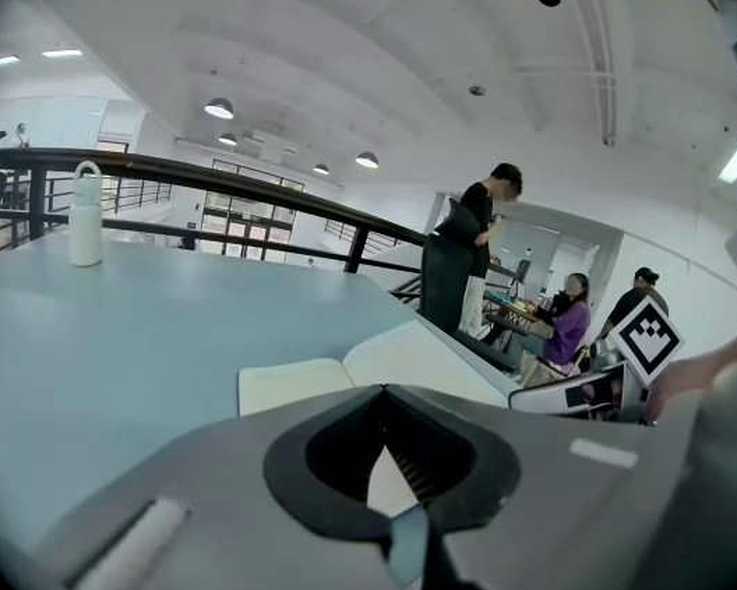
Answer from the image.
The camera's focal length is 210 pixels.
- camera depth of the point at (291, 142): 16 feet
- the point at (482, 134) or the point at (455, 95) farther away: the point at (482, 134)
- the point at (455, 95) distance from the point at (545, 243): 11 feet
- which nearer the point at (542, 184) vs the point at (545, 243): the point at (542, 184)
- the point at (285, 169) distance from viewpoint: 20 feet
